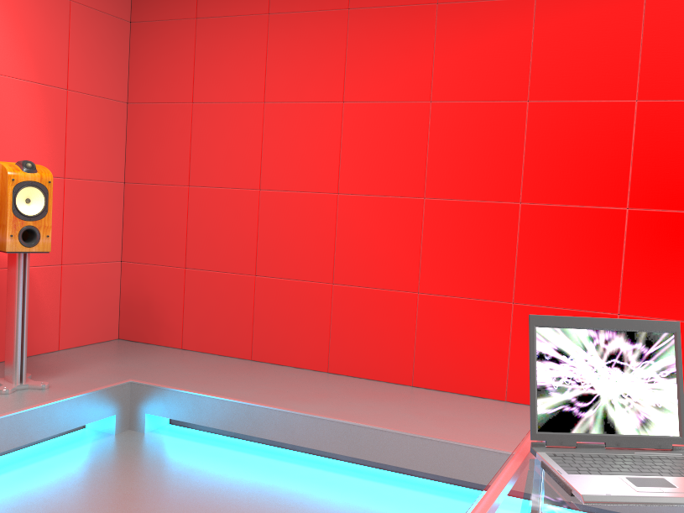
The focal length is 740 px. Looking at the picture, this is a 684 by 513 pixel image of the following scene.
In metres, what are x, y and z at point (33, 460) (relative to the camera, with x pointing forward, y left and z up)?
(3.26, 1.34, -0.89)

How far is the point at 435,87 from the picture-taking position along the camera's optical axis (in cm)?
384

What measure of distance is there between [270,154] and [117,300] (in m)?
1.43

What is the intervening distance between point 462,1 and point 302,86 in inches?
38.8

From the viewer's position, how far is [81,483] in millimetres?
3031

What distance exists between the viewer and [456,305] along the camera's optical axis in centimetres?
384

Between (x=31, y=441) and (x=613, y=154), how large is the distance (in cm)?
291

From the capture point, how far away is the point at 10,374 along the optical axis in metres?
3.48

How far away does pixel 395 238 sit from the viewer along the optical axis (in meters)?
3.97

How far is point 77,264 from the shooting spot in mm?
4419

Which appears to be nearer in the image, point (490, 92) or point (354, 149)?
point (490, 92)

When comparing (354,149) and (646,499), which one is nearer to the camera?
(646,499)

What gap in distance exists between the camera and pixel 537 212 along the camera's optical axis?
12.0 ft

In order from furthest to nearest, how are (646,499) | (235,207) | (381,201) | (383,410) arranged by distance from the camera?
(235,207), (381,201), (383,410), (646,499)

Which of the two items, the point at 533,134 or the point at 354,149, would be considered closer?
the point at 533,134

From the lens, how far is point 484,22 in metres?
3.72

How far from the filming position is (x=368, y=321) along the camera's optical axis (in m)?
4.05

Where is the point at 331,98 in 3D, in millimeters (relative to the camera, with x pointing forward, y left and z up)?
(4093, 55, 867)

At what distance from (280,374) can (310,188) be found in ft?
3.41

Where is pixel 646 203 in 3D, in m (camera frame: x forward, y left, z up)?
(3.43, -1.41, 0.24)

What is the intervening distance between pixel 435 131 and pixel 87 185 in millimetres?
2097

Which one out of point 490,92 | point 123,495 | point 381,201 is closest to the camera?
point 123,495

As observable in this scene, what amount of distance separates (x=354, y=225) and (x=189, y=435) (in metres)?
1.39
